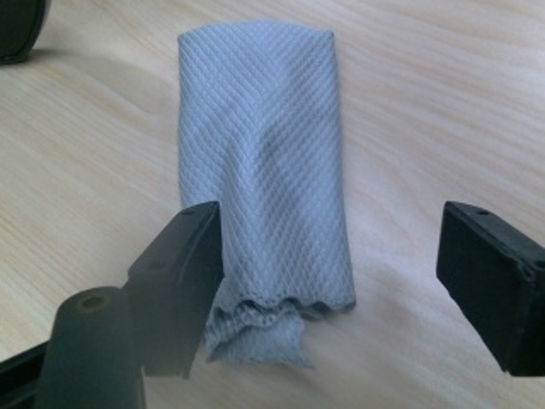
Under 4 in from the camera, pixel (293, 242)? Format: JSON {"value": false}
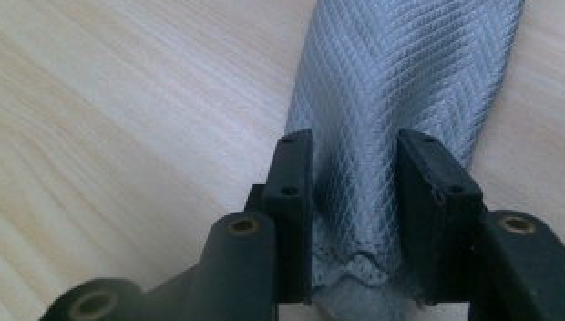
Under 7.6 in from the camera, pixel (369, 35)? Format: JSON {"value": true}
